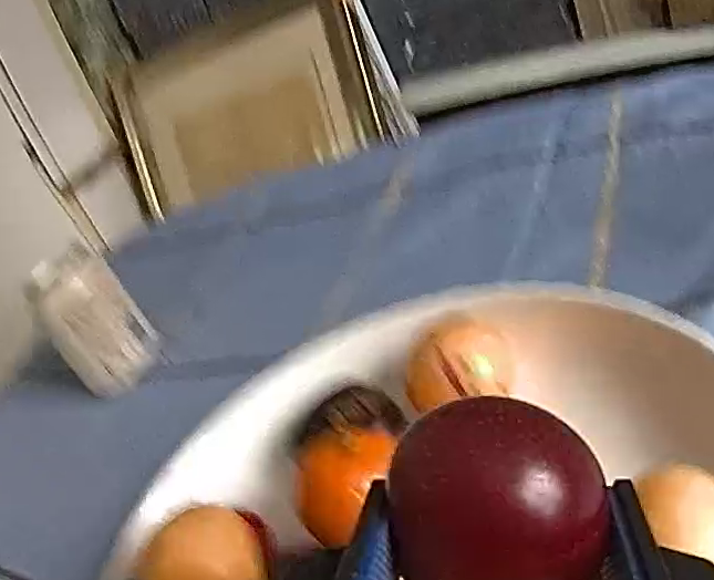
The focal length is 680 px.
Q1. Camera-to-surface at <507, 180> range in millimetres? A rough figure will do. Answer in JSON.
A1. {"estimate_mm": 420}

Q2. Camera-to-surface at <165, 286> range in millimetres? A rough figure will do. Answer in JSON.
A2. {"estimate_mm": 545}

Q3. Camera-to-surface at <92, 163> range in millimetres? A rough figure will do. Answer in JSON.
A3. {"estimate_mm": 1526}

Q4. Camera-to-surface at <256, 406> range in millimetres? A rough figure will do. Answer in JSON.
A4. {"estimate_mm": 297}

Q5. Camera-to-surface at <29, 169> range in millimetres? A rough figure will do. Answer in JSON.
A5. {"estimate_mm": 1394}

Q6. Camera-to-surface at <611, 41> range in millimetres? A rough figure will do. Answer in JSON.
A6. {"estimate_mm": 1112}

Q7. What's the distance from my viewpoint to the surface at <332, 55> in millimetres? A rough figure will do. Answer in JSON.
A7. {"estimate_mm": 1229}

